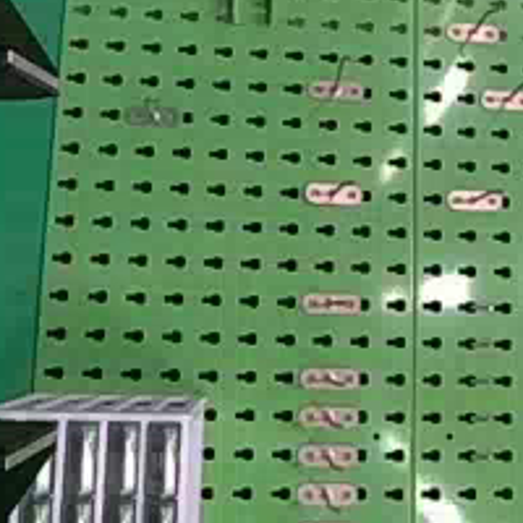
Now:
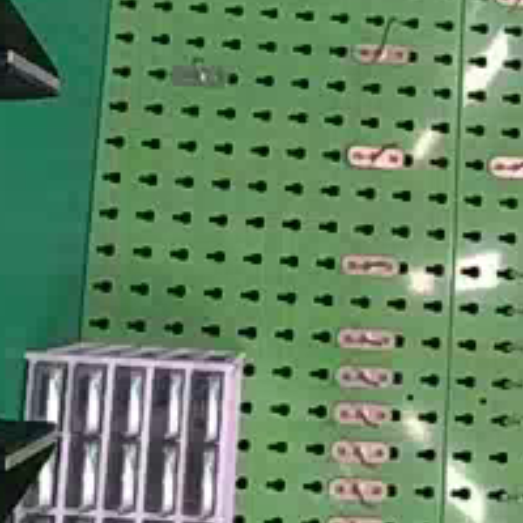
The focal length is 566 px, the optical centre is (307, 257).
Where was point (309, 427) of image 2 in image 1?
[274, 472]
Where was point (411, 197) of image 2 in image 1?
[371, 233]
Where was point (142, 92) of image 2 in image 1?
[95, 134]
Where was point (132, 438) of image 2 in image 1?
[85, 497]
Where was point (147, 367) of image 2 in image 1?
[101, 421]
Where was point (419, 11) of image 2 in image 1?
[373, 48]
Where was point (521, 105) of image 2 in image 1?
[476, 139]
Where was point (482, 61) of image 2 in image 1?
[436, 96]
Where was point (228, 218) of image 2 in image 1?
[186, 259]
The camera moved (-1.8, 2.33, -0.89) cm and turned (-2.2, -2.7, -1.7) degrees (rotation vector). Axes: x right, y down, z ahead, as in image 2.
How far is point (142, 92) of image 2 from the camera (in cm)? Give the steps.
Match in image 1: (95, 134)
Lens distortion: small
Corrected for the turn = (95, 134) rotated by (2.2, 2.7, 1.7) degrees = (127, 107)
Disparity in x = 127 − 142 = -15 px
Pixels from centre = 127 − 307 = -180 px
Depth = (focal length × move right − pixels from centre × move ahead) ÷ disparity = (566 × (-1.8) − (-180) × (-0.89)) ÷ (-15) = (-1018.8 − 160.2) ÷ (-15) = -1179 ÷ (-15) = 78.6 cm
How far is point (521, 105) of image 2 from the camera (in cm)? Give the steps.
Match in image 1: (476, 139)
Lens distortion: small
Corrected for the turn = (476, 139) rotated by (2.2, 2.7, 1.7) degrees = (511, 120)
Disparity in y = 120 − 105 = 15 px
Pixels from centre = 120 − 257 = -137 px
Depth = (focal length × move down − pixels from centre × move ahead) ÷ disparity = (566 × 2.33 − (-137) × (-0.89)) ÷ 15 = (1318.78 − 121.93) ÷ 15 = 1196.85 ÷ 15 = 79.8 cm
